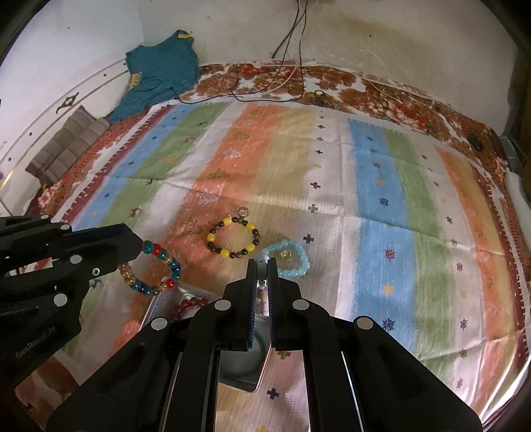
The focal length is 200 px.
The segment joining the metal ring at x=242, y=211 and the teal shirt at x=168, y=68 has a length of 34.2 inches.
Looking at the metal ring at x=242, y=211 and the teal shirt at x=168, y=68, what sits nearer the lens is the metal ring.
